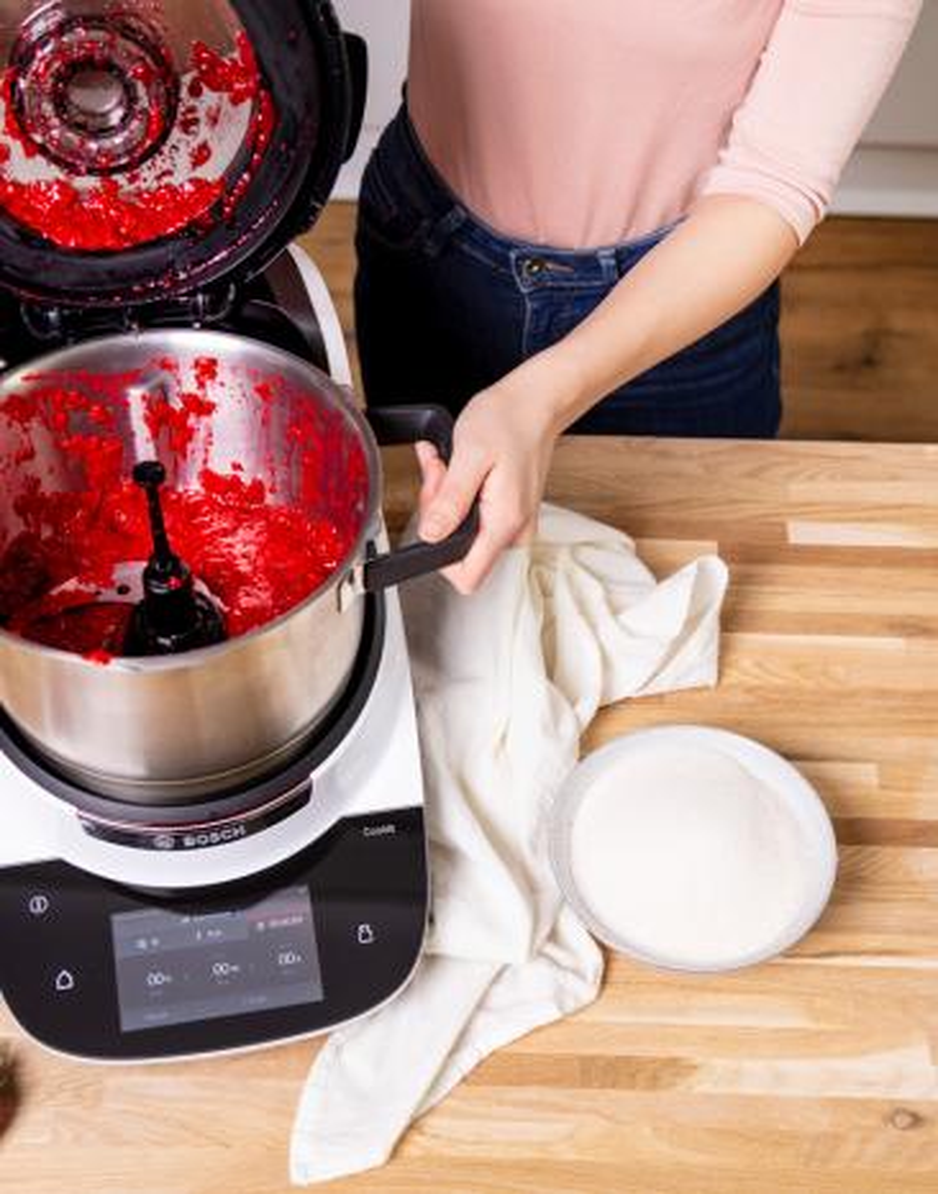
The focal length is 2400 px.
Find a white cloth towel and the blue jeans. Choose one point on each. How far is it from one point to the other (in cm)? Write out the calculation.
White cloth towel: at (495, 816), depth: about 160.4 cm
Blue jeans: at (521, 311), depth: about 197.7 cm
Difference across the image: about 38.3 cm
Depth difference = 197.7 - 160.4 = 37.3 cm
Distance = sqrt(difference across the image^2 + depth difference^2) = sqrt(38.3^2 + 37.3^2) = 53.5 cm
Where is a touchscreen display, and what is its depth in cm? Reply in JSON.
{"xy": [216, 962], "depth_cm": 148.7}
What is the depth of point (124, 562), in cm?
162.6
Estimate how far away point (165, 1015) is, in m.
1.478
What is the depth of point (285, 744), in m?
1.501
